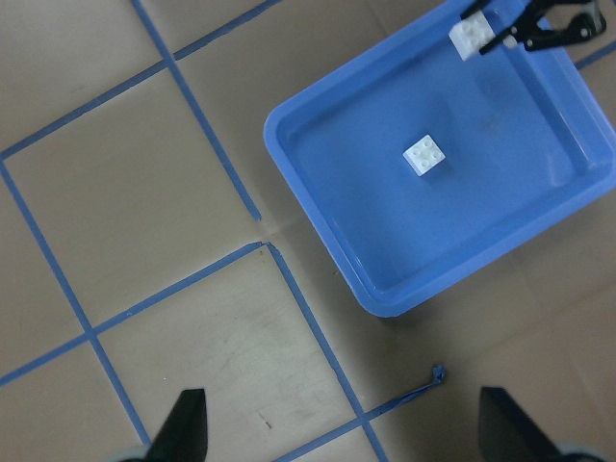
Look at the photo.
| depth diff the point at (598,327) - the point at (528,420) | 39.0 centimetres |
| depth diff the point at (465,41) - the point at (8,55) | -7.3 centimetres |
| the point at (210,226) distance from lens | 52.7 centimetres |
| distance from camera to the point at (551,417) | 51.4 centimetres |
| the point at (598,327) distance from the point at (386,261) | 25.5 centimetres |
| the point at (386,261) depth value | 51.9 centimetres |
